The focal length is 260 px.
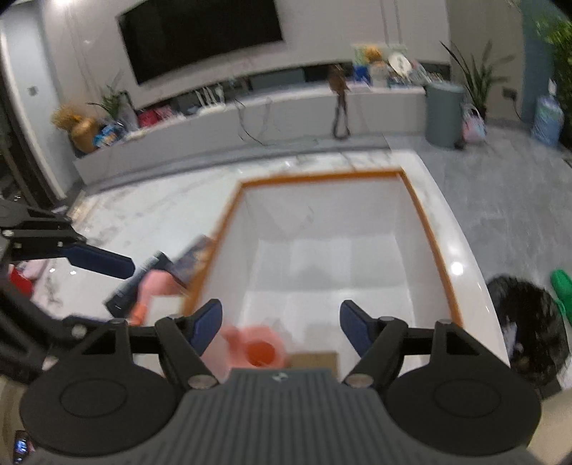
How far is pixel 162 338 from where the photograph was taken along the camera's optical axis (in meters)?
0.08

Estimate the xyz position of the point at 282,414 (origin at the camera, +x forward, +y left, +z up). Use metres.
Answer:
(0.043, 0.000, -0.033)

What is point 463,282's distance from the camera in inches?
11.45

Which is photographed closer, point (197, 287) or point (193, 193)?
point (197, 287)

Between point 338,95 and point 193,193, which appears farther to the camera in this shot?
point 338,95

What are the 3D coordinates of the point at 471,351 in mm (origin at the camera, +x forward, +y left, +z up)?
(62, -58, -34)

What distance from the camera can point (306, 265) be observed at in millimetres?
373

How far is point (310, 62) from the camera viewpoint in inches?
60.05

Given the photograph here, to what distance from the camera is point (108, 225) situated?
0.59m

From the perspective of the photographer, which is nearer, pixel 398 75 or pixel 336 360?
pixel 336 360

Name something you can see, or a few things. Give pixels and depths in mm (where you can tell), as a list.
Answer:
- black bin [524, 322]
- pink cup [256, 346]: 235 mm
- box [322, 176]: 325 mm

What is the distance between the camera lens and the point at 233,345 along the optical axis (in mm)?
235

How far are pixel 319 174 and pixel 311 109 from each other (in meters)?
1.44

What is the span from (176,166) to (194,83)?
0.66m

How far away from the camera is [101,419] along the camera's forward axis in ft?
0.12

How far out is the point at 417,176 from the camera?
0.48 meters

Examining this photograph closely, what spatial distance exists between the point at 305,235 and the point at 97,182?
2600 mm

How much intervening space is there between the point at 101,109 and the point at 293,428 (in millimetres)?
2740
